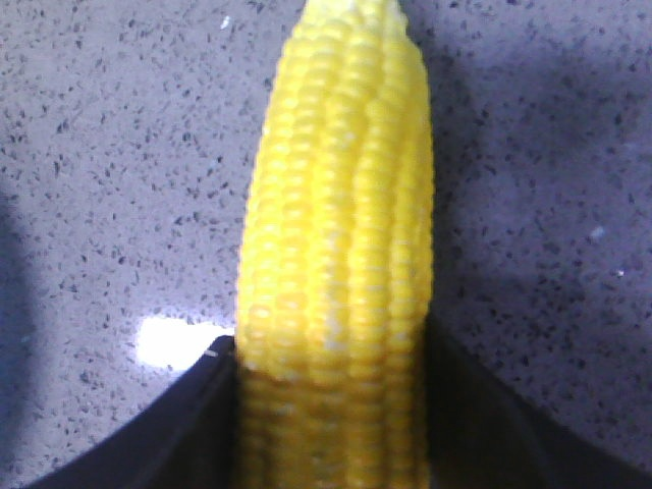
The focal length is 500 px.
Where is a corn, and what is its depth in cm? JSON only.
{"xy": [336, 204], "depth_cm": 10.2}
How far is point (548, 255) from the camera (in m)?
0.139
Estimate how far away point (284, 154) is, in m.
0.107
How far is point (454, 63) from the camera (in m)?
0.146
